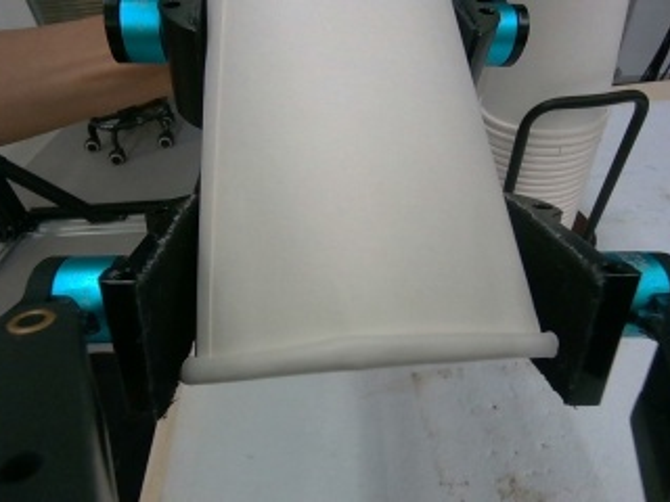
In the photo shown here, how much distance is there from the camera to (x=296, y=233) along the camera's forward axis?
3.14 inches

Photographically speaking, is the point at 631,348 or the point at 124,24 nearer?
the point at 124,24

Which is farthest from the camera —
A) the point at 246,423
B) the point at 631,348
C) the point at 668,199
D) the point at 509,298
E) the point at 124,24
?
the point at 668,199

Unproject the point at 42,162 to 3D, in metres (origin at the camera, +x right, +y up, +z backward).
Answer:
(-1.377, 0.420, -2.056)

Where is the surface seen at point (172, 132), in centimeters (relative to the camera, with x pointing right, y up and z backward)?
(-78.9, 57.5, -216.2)

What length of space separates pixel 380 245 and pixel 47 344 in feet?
0.177

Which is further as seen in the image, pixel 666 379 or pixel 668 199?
pixel 668 199

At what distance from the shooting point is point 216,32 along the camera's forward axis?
9.1 cm

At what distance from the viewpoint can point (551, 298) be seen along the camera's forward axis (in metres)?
0.089

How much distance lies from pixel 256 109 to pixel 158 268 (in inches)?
1.38

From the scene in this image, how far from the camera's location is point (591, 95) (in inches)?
9.53

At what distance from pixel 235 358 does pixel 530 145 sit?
0.243 metres

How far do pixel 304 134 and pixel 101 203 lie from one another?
1.889 m

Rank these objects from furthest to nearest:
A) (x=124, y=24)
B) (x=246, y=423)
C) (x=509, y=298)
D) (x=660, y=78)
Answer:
1. (x=660, y=78)
2. (x=246, y=423)
3. (x=124, y=24)
4. (x=509, y=298)

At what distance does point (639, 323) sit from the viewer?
8.1 cm

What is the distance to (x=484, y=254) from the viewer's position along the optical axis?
0.084 m

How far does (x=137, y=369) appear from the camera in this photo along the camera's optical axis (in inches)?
2.98

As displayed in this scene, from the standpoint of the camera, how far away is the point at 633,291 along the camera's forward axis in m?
0.076

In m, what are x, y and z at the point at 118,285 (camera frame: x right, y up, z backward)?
(-0.035, -0.006, -0.072)

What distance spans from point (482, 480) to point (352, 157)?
0.199 meters

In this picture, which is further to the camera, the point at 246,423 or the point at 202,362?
the point at 246,423

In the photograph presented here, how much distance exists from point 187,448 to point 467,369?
0.164m

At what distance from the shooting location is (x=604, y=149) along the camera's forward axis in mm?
438
